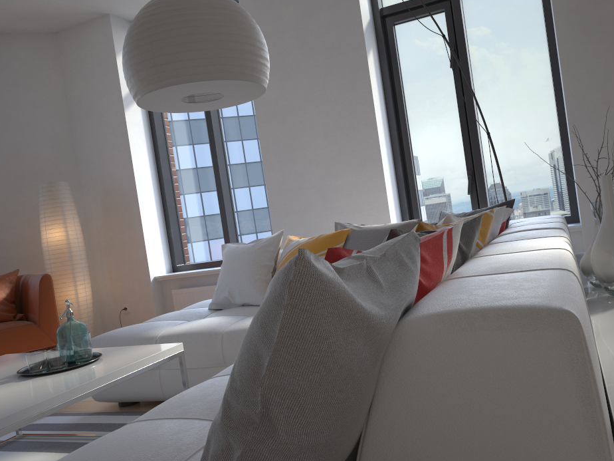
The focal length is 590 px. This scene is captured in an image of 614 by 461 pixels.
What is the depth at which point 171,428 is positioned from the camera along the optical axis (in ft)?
4.79

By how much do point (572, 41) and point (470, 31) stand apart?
2.92 ft

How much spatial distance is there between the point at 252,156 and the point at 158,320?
2211 mm

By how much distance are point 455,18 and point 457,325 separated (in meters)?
4.14

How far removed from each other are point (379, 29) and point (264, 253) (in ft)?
7.28

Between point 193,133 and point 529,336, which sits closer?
point 529,336

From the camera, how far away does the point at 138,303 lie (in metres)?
5.44

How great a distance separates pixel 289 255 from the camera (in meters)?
3.53

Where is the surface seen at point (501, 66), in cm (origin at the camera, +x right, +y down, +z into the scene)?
(149, -125, 450)

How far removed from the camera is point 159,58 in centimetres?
219

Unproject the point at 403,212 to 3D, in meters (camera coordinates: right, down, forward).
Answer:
(0.78, -0.14, 4.75)

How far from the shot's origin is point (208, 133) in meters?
5.42

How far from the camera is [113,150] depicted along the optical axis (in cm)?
543

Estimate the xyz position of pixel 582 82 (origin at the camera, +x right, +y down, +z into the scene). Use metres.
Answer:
(1.81, -0.97, 3.87)

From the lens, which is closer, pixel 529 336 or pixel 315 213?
pixel 529 336

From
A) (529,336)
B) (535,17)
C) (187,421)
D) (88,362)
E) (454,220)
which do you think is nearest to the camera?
(529,336)

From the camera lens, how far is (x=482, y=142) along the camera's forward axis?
460 centimetres

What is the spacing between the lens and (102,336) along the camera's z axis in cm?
333

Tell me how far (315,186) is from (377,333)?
3875 millimetres

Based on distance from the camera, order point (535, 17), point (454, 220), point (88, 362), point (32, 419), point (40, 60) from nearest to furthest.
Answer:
point (32, 419), point (454, 220), point (88, 362), point (535, 17), point (40, 60)

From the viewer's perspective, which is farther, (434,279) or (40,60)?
(40,60)

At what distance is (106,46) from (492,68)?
3371 mm

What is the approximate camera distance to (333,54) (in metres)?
4.54
